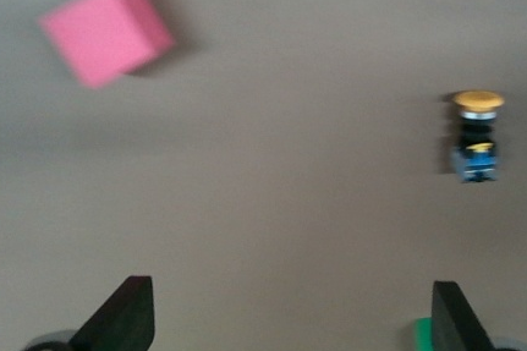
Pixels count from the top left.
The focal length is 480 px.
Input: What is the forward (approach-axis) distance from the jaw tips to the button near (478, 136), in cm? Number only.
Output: 26.5
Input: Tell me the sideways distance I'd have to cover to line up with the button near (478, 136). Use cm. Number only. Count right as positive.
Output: 15.0
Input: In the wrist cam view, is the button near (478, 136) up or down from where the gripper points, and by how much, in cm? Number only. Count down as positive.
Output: -3.1
